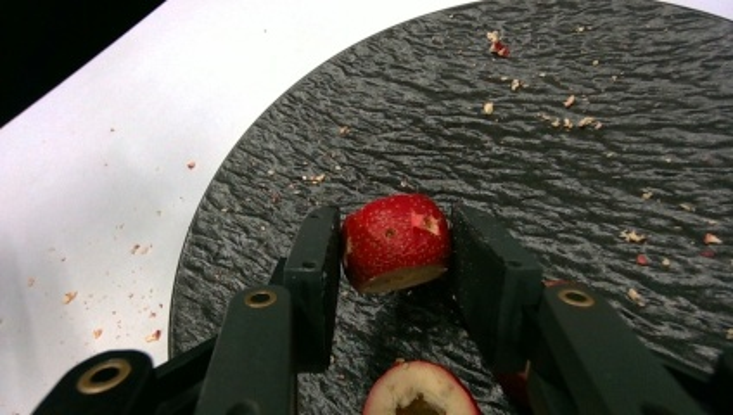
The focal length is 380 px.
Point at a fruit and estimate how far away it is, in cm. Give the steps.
Position in the image: (395, 237)
Edge pixels: (342, 254), (448, 230)
Size in the image = sqrt((448 - 342)^2 + (254 - 230)^2) = 109 px
Real size ≈ 2.7 cm
Distance = focal length * real size / size in the image = 380 * 2.7 / 109 = 9.4 cm
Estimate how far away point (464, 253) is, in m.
0.090
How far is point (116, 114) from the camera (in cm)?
29.0
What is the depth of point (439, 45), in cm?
16.4
